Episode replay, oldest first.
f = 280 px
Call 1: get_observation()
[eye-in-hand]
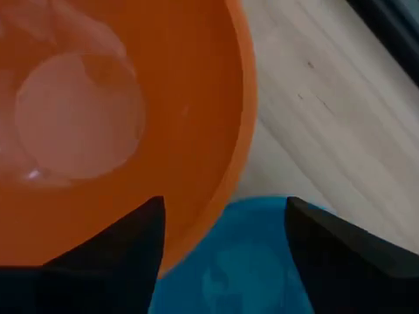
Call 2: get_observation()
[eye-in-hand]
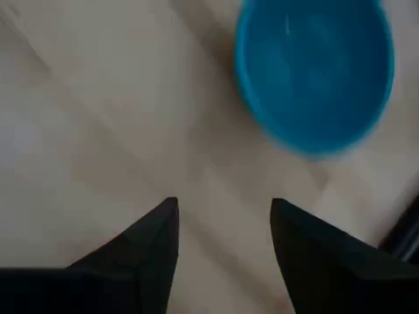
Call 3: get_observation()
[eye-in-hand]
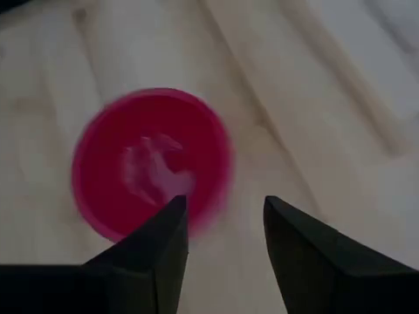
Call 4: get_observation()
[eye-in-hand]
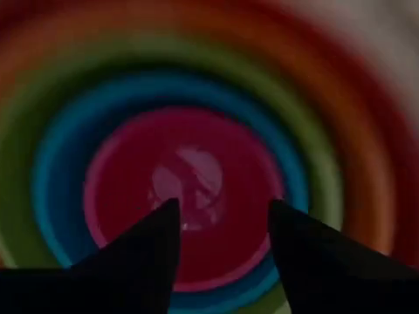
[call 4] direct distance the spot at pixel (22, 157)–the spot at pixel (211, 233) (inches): 4.7
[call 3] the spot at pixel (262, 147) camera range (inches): 9.8
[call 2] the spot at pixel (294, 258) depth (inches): 3.3
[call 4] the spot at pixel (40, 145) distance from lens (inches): 6.3
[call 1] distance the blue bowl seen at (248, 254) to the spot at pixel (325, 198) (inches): 3.2
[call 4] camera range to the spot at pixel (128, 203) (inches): 7.1
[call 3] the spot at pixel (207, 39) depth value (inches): 11.4
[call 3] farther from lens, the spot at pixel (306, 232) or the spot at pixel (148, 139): spot at pixel (148, 139)
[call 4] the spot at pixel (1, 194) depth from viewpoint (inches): 6.0
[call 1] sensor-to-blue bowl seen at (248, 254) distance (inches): 9.0
